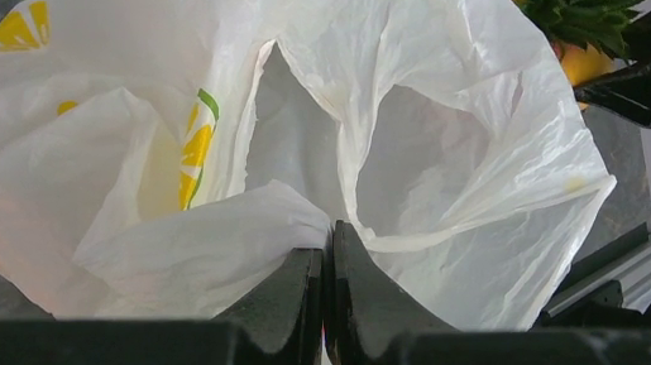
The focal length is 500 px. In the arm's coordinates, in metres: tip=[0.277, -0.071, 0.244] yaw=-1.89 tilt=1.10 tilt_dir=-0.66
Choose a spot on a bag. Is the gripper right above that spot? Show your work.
Bag: pixel (143, 72)
Going straight down, the gripper lands at: (146, 233)
Offset right in the image: about -0.035 m
Offset up in the image: about 0.072 m
Image right, in the arm's axes = (cos(yaw), sin(yaw)) = (cos(-1.89), sin(-1.89)) = (-0.314, -0.949)
Image up, in the arm's axes = (-sin(yaw), cos(yaw)) = (0.949, -0.314)
Move = offset right * image right + offset up * image up = -0.035 * (-0.314, -0.949) + 0.072 * (0.949, -0.314) = (0.079, 0.011) m
New position = tip + move = (0.277, -0.071) + (0.079, 0.011) = (0.356, -0.060) m
Length of the move = sqrt(0.079^2 + 0.011^2) = 0.080 m
Lined up (within 0.02 m)? 0.080 >= 0.02, so no
